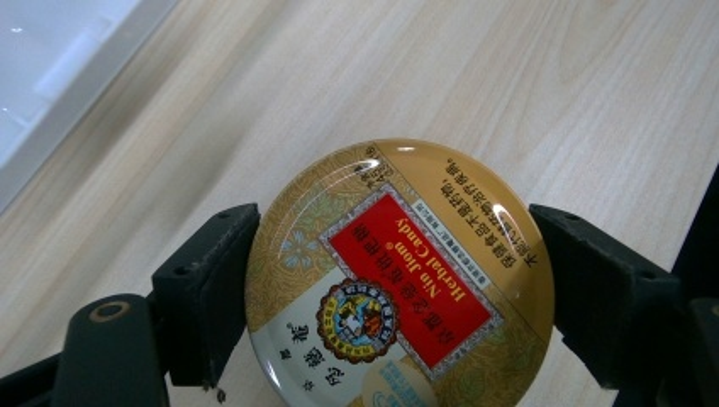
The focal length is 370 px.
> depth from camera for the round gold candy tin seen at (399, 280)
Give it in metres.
0.076m.
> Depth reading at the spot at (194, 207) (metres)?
0.142m.
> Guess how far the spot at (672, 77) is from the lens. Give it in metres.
0.155m.
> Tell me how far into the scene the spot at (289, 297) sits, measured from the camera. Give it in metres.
0.077m.
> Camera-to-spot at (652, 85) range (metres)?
0.154m.
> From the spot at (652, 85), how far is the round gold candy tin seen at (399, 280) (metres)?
0.154m.
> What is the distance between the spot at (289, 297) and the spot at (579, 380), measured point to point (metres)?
0.116m.
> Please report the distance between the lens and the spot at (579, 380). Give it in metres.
0.130m.
